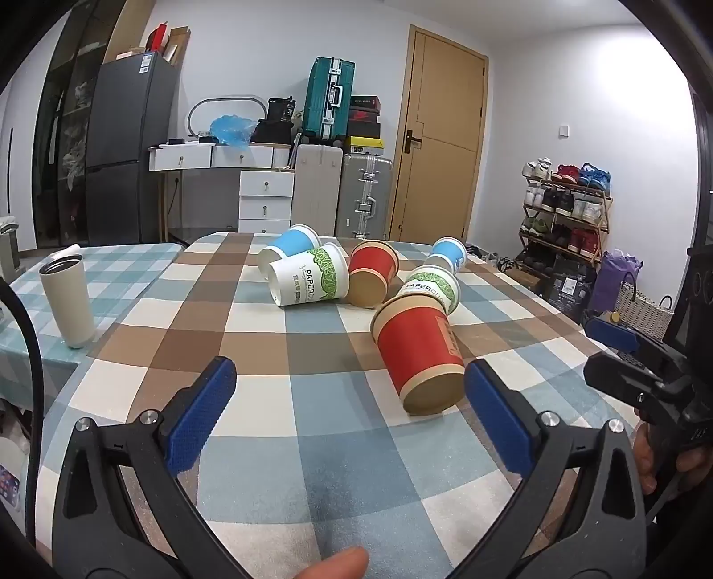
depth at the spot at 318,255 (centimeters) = 35.8
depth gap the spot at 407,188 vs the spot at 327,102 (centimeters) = 111.4
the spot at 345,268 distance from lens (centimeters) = 36.2
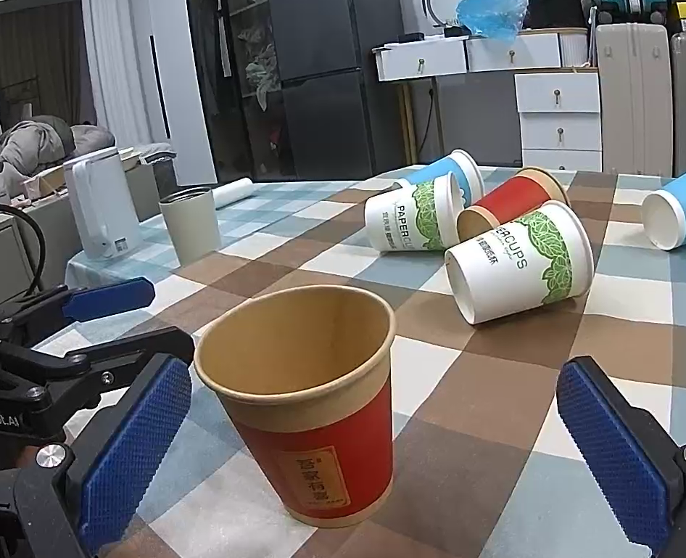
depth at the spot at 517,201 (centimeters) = 35.5
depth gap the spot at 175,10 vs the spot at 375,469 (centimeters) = 318.0
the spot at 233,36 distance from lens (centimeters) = 332.0
